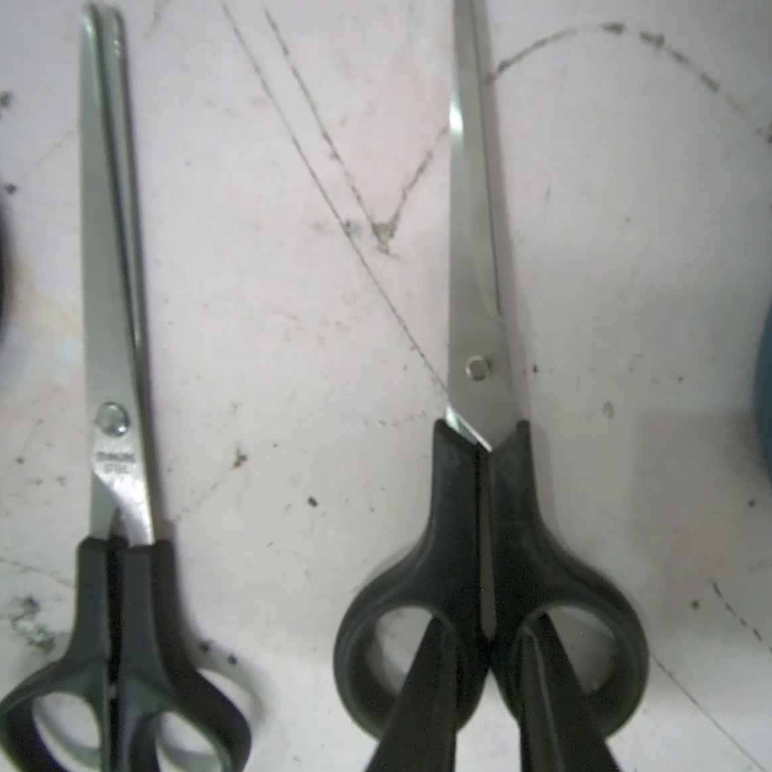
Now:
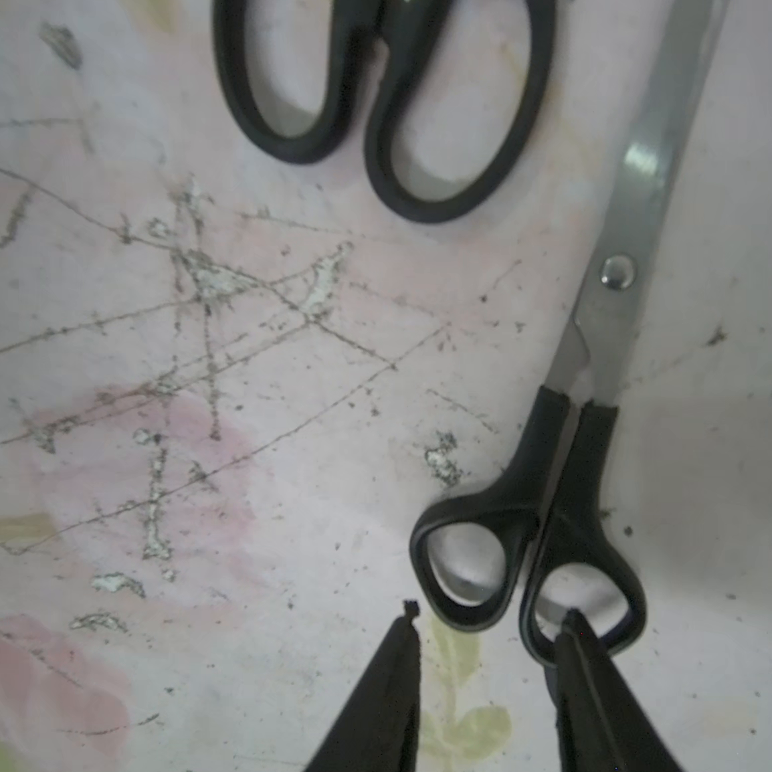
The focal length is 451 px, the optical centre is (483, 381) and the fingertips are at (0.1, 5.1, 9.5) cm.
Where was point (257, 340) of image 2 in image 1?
out of view
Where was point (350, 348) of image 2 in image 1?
out of view
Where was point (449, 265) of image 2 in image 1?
out of view
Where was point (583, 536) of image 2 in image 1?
[166, 684]
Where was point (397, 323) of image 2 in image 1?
out of view
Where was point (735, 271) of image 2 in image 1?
[232, 397]
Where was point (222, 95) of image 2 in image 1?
out of view
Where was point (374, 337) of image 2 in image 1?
out of view
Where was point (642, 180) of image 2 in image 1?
[102, 335]
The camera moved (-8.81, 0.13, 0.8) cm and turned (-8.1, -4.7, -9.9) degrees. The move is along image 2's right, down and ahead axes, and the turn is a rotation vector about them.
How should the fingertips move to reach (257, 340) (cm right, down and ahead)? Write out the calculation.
Same point in image 1: out of view, so can't triangulate
Estimated depth ≈ 10.3 cm
Right of the camera = (x − centre x) × depth / focal length = (257 − 483) × 10.3 / 451 = -5.2 cm
Down from the camera = (y − centre y) × depth / focal length = (340 − 381) × 10.3 / 451 = -0.9 cm
Offset = (right, down, depth) − fingertips = (-5.2, -0.9, 10.3) − (0.1, 5.1, 9.5) = (-5.3, -6.0, 0.8) cm
Between the fingers? no
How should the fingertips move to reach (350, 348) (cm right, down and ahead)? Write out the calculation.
Same point in image 1: out of view, so can't triangulate
Estimated depth ≈ 10.0 cm
Right of the camera = (x − centre x) × depth / focal length = (350 − 483) × 10.0 / 451 = -2.9 cm
Down from the camera = (y − centre y) × depth / focal length = (348 − 381) × 10.0 / 451 = -0.7 cm
Offset = (right, down, depth) − fingertips = (-2.9, -0.7, 10.0) − (0.1, 5.1, 9.5) = (-3.0, -5.8, 0.5) cm
Between the fingers? no
